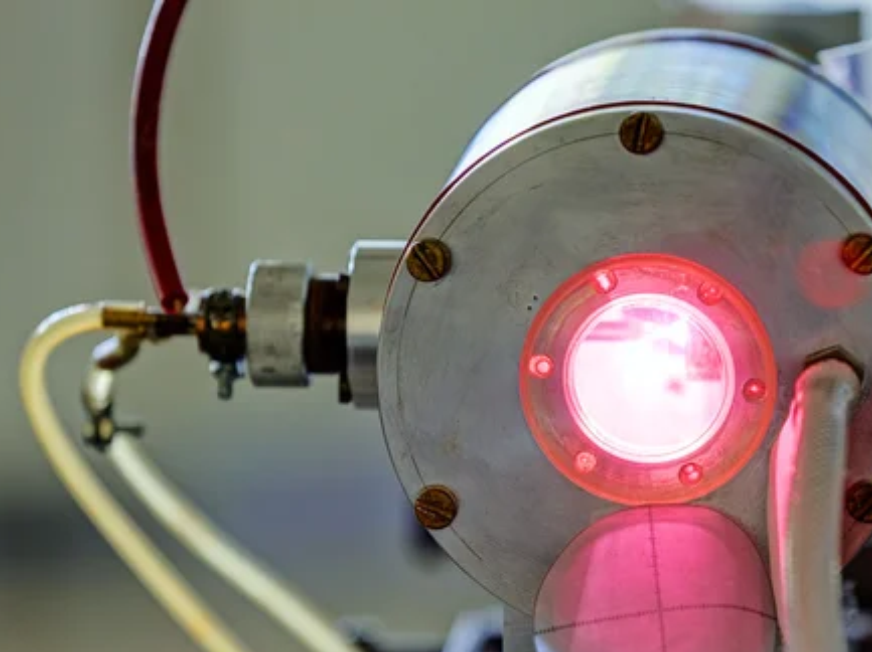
direct distance the metal cylinder chamber at (665,260)–the circular metal flange at (593,224):
0.6 inches
the circular metal flange depth value:
15.1 inches
direct distance point (818,190)–the metal fitting at (367,314):
3.6 inches
camera-to-metal cylinder chamber distance:
15.1 inches
